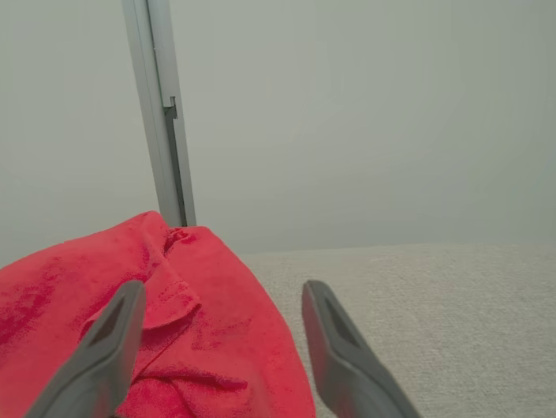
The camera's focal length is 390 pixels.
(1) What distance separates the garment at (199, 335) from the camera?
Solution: It's 17.6 centimetres away.
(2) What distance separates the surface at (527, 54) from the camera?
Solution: It's 66.2 centimetres away.
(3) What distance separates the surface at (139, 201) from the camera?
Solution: It's 69.4 centimetres away.
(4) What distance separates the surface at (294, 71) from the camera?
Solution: It's 64.3 centimetres away.
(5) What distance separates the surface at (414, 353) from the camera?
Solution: It's 25.9 centimetres away.
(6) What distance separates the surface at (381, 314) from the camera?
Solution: It's 30.0 centimetres away.
